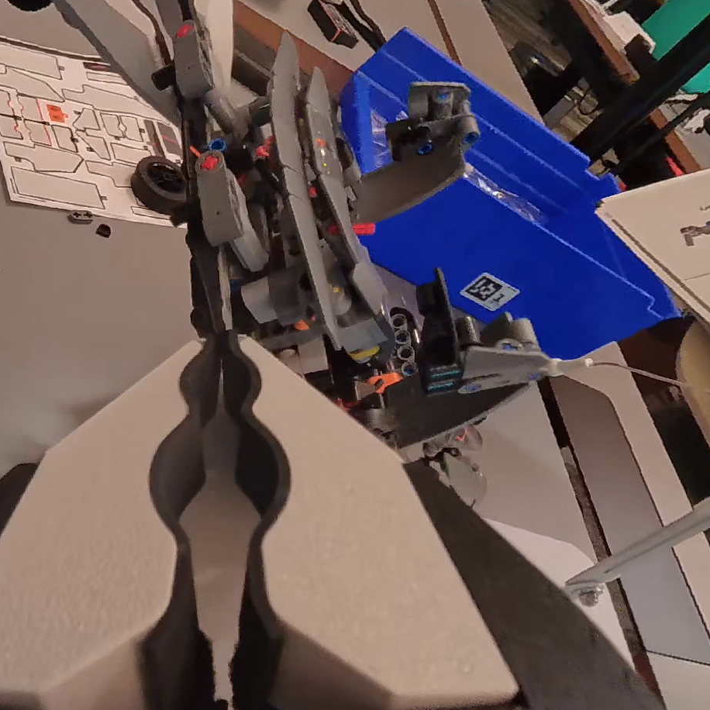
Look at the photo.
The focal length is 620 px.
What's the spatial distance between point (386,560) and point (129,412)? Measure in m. About 0.05 meters
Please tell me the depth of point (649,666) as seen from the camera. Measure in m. About 0.47 meters
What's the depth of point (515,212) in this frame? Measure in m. About 0.51 meters
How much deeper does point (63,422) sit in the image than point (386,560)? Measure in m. About 0.20 meters
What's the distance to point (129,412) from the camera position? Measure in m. About 0.10 meters
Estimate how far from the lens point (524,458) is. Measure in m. About 0.52 meters
